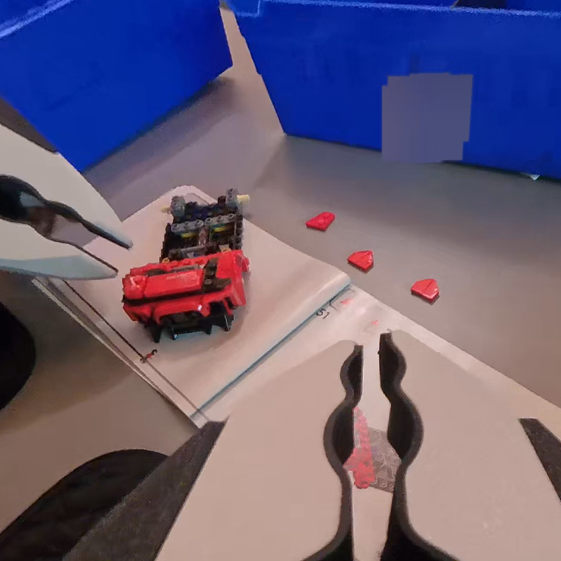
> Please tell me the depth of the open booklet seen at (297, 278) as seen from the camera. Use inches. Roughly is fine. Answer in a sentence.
It's about 12 inches away.
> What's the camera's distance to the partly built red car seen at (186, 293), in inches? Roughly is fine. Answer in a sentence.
I'd estimate 12 inches.
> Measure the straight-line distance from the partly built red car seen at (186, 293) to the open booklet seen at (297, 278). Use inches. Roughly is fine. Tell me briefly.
Roughly 3 inches.
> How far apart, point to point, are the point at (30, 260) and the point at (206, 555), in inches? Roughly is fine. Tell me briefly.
Somewhere around 10 inches.
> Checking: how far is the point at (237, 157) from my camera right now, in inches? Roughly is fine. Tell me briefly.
Around 18 inches.
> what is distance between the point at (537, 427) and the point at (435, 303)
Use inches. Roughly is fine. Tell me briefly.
Just about 8 inches.
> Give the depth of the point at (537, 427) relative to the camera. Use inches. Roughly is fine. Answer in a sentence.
I'd say 3 inches.
